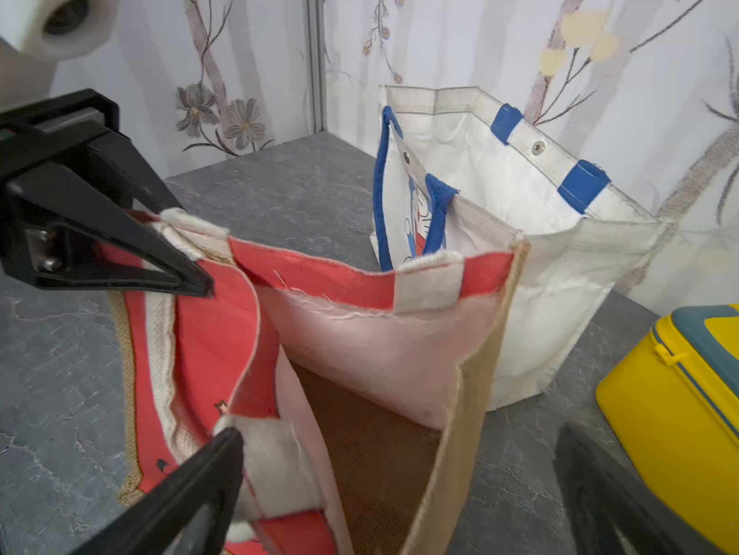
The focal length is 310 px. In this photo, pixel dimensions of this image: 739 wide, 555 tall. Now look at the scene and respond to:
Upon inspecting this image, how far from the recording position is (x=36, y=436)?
340 millimetres

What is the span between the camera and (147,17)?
574mm

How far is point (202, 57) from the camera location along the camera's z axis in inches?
25.66

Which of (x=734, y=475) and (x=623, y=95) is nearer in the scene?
(x=734, y=475)

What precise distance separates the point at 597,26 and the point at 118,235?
1.949 ft

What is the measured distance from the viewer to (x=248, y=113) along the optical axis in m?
0.761

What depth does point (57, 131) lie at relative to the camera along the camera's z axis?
6.22 inches

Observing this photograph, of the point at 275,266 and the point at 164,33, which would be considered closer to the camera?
the point at 275,266

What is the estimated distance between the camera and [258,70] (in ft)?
2.392

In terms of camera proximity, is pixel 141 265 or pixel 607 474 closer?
pixel 607 474

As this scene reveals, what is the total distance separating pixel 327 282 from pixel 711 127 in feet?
1.787

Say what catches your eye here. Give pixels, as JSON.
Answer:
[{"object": "burlap side panel", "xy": [462, 432]}]

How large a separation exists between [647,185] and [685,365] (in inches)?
11.96

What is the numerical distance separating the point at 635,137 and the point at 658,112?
3.8cm

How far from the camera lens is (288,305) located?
187mm

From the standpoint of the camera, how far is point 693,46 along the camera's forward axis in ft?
1.148

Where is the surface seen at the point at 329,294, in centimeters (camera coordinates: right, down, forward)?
(-2.1, 0.8, 17.4)

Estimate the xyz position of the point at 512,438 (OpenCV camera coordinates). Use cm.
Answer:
(16.6, 17.2, 34.9)
